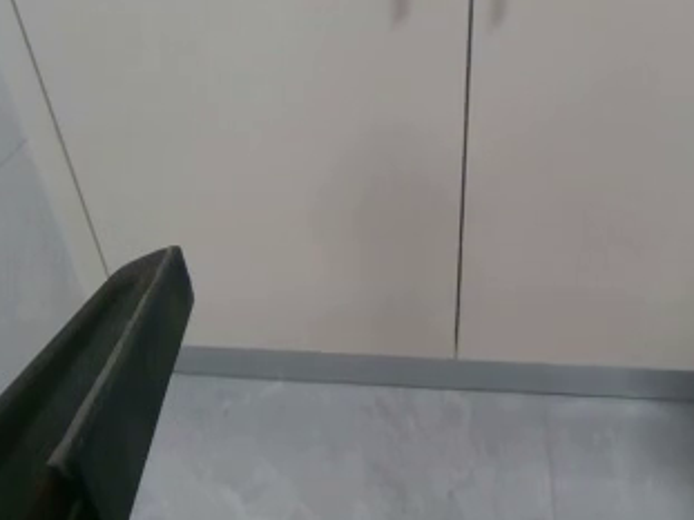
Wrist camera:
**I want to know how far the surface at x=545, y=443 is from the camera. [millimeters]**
Around 909 mm.

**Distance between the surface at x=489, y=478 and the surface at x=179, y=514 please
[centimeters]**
Around 37.7 cm.

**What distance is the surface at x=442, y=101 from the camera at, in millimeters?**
Around 672 mm.

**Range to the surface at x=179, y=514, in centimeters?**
Around 87.2 cm.

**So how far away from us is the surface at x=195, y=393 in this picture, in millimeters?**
Around 1017 mm.

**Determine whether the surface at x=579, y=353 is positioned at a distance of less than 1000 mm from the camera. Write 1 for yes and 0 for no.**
1

